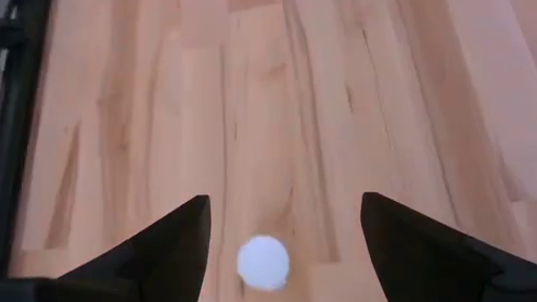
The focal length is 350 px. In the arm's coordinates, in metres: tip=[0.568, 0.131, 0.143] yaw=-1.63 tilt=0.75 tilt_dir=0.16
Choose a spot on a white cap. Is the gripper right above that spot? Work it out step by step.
White cap: pixel (264, 258)
Going straight down, the gripper lands at: (308, 251)
Offset right in the image ≈ -0.021 m
Offset up in the image ≈ -0.008 m
Image right, in the arm's axes = (cos(yaw), sin(yaw)) = (cos(-1.63), sin(-1.63)) = (-0.059, -0.998)
Image up, in the arm's axes = (-sin(yaw), cos(yaw)) = (0.998, -0.059)
Move = offset right × image right + offset up × image up = -0.021 × (-0.059, -0.998) + (-0.008) × (0.998, -0.059) = (-0.007, 0.021) m
Goal = tip + move = (0.568, 0.131) + (-0.007, 0.021) = (0.561, 0.152) m
Length of the move = √((-0.007)² + 0.021²) = 0.022 m
Lined up (within 0.02 m)? 0.022 ≥ 0.02, so no
